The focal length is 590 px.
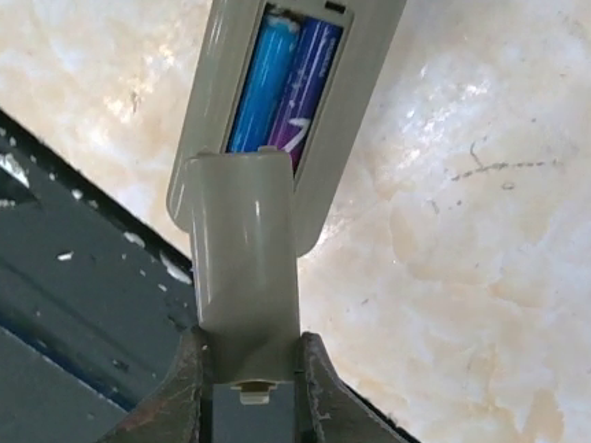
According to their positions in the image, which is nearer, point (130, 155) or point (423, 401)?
point (130, 155)

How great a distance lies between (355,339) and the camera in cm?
22.1

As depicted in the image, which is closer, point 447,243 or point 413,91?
point 413,91

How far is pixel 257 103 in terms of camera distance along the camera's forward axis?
6.52 inches

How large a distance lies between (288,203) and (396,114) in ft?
0.23

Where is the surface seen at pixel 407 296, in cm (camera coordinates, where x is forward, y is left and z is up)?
(21.2, -4.0, -2.7)

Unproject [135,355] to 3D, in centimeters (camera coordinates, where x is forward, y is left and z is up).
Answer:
(22.3, 6.2, -5.1)

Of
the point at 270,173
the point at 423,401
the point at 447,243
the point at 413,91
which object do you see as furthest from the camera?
the point at 423,401

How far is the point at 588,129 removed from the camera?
18.7 centimetres

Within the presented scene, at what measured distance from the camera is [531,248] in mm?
204

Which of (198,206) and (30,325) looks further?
(30,325)

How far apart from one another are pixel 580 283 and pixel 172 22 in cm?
16.1

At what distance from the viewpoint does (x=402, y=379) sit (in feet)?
0.75

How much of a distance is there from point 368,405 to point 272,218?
134 mm

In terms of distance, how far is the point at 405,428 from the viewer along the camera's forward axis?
0.24 metres

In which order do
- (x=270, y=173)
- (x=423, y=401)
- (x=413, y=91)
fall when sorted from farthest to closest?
(x=423, y=401)
(x=413, y=91)
(x=270, y=173)

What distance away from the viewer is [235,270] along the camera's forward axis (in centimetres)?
13.0

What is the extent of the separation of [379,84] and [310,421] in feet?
0.40

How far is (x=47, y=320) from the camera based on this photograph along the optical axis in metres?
0.22

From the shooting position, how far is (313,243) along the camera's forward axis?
0.19 meters

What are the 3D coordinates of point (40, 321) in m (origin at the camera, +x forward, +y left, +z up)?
(0.217, 0.095, -0.037)

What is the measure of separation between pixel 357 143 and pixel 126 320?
0.347 ft

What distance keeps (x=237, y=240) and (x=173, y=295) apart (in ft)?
0.30
